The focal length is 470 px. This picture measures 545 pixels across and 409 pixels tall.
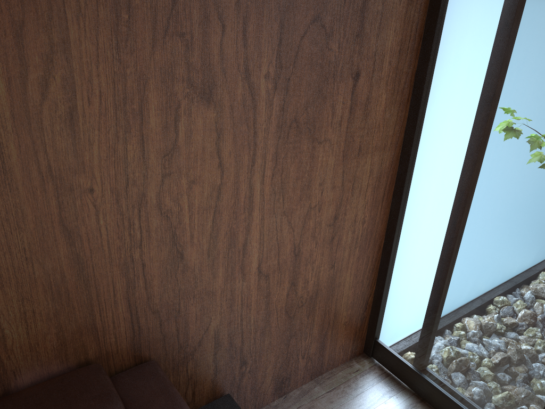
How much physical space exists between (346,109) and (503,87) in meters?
0.46

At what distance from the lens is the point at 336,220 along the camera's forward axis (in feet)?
5.44

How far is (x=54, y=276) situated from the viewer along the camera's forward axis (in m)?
1.10

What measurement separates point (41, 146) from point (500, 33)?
1262 mm

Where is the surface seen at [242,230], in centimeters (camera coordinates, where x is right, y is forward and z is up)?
(-11, 141, -7)

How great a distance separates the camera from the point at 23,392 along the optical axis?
1128mm

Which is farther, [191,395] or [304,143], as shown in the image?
[191,395]

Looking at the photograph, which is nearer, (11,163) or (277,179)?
(11,163)

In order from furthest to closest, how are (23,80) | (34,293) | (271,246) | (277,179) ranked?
(271,246), (277,179), (34,293), (23,80)

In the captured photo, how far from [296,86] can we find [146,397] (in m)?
0.93

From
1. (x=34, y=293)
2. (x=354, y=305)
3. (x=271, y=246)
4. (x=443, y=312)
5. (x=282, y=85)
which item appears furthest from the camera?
(x=354, y=305)

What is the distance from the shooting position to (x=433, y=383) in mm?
1859

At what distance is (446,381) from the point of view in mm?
1806

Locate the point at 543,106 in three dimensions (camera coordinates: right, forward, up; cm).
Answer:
(74, 132, 28)

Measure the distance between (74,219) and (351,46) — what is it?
0.90m

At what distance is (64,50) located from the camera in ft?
3.07

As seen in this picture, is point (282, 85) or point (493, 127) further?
point (493, 127)

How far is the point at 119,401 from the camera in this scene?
113 cm

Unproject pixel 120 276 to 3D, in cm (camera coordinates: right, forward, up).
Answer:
(-41, 121, -18)

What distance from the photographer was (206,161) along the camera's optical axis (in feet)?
4.06

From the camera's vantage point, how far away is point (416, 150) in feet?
5.56

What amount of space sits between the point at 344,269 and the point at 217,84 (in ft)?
3.03

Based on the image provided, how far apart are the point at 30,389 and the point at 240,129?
0.83 meters
